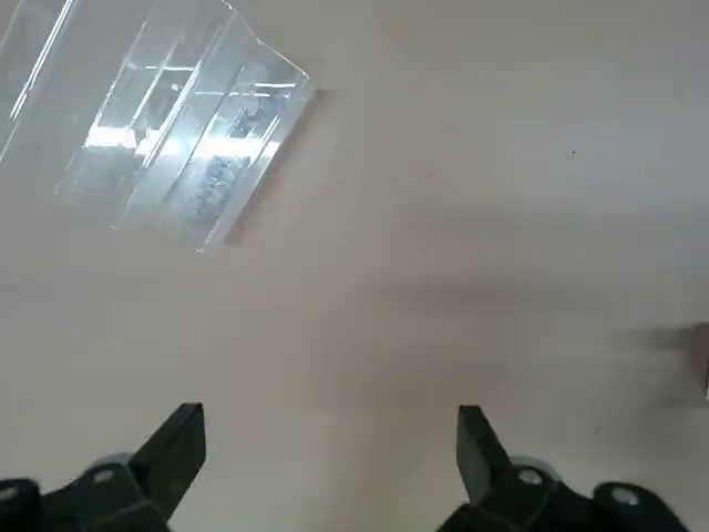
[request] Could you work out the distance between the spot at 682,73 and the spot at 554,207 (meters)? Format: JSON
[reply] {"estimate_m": 0.217}
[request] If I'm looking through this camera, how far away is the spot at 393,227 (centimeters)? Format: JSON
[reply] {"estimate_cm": 56.7}
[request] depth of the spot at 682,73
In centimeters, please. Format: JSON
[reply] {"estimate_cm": 52.4}
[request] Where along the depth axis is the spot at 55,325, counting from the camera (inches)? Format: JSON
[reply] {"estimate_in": 23.6}
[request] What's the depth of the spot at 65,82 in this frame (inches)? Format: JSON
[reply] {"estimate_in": 20.6}
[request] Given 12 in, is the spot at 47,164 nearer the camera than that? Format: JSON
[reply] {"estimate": false}
